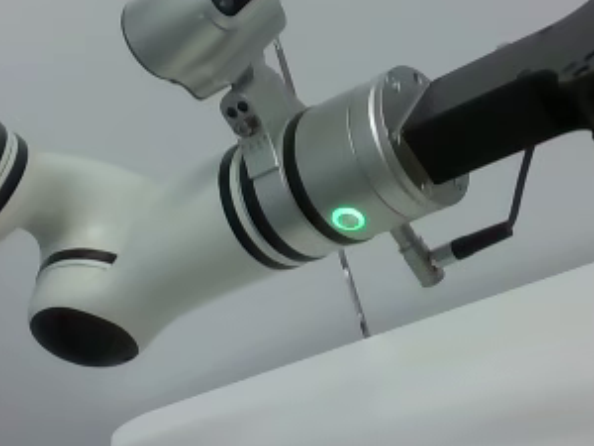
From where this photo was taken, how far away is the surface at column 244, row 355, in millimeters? around 856 mm
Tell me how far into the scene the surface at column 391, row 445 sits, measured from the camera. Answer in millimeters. around 641 mm
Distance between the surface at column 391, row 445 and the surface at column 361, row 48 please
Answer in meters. around 0.306 m
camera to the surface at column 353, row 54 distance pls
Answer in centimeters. around 83.2 cm
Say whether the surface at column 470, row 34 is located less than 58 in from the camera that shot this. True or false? true
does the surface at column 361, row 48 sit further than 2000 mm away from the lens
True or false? false
